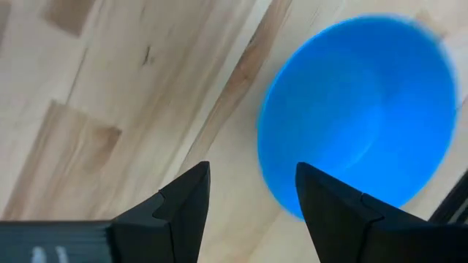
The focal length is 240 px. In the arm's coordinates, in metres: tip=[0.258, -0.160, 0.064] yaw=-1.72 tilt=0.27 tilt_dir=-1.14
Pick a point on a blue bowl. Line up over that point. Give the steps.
Blue bowl: pixel (358, 116)
Where the gripper would land: (228, 141)
Error right in the picture ≈ 0.098 m
Error up in the picture ≈ 0.017 m
Picture right, in the arm's axes = (cos(yaw), sin(yaw)) = (cos(-1.72), sin(-1.72)) = (-0.149, -0.989)
Picture up, in the arm's axes = (-sin(yaw), cos(yaw)) = (0.989, -0.149)
Move = error right × picture right + error up × picture up = 0.098 × (-0.149, -0.989) + 0.017 × (0.989, -0.149) = (0.002, -0.099) m
New position = tip + move = (0.258, -0.160) + (0.002, -0.099) = (0.260, -0.259) m
Distance to move = √(0.002² + (-0.099)²) = 0.099 m
Lined up before moving (within 0.02 m)? 0.099 ≥ 0.02, so no
